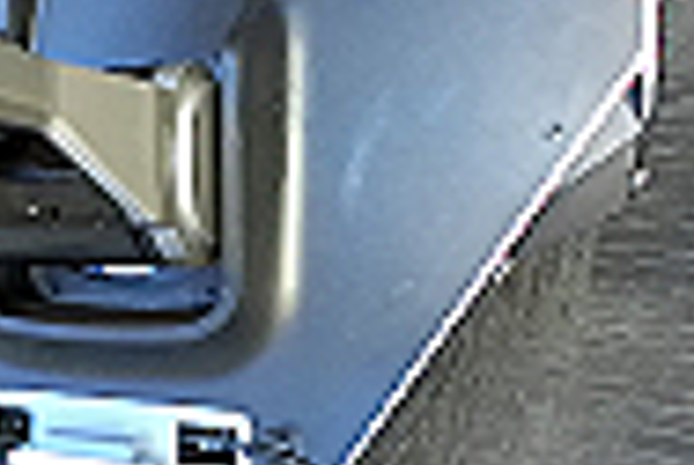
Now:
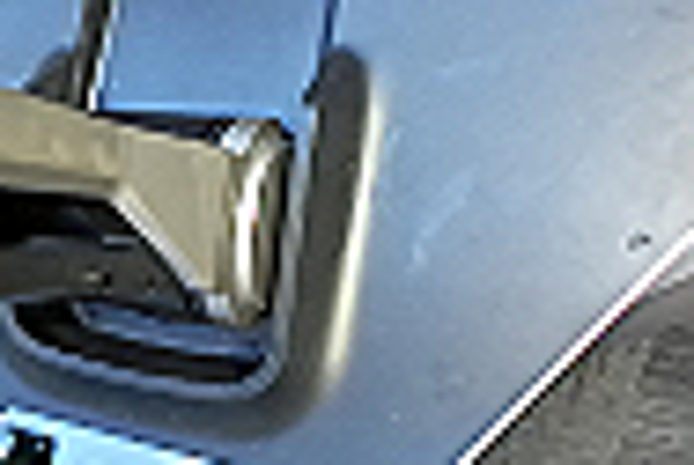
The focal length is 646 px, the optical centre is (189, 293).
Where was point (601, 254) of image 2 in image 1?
[519, 147]
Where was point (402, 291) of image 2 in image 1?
[342, 212]
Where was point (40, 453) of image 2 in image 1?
[18, 429]
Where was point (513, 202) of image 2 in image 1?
[433, 112]
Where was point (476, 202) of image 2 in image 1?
[400, 118]
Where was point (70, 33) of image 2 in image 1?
out of view
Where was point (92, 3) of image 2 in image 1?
out of view
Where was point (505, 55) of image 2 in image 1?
out of view
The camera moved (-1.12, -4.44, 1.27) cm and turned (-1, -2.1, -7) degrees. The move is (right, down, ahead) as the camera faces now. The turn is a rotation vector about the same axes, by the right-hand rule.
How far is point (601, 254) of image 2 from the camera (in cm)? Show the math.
Same point in image 1: (519, 147)
Lens distortion: small
With the camera's turn undone = (519, 147) rotated by (1, 2.1, 7) degrees = (567, 176)
Parallax in y = 176 - 254 = -78 px
Pixels from centre = 176 - 293 = -117 px
Depth = (focal length * move down - pixels from centre * move ahead) / parallax = (646 * (-4.44) - (-117) * 1.27) / (-78) = (-2868.24 - (-148.59)) / (-78) = -2719.65 / (-78) = 34.9 cm
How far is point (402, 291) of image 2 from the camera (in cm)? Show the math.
Same point in image 1: (342, 212)
Lens distortion: small
With the camera's turn undone = (342, 212) rotated by (1, 2.1, 7) degrees = (377, 221)
Parallax in y = 221 - 291 = -70 px
Pixels from centre = 221 - 293 = -72 px
Depth = (focal length * move down - pixels from centre * move ahead) / parallax = (646 * (-4.44) - (-72) * 1.27) / (-70) = (-2868.24 - (-91.44)) / (-70) = -2776.8 / (-70) = 39.7 cm
